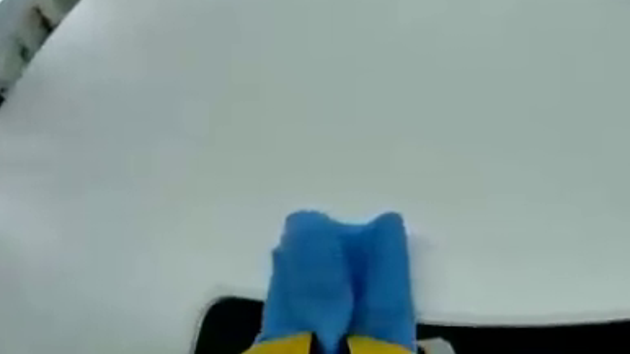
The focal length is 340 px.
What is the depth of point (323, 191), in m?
0.170
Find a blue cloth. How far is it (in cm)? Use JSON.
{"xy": [338, 284], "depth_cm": 11.2}
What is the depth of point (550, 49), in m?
0.178
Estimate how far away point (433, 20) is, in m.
0.217
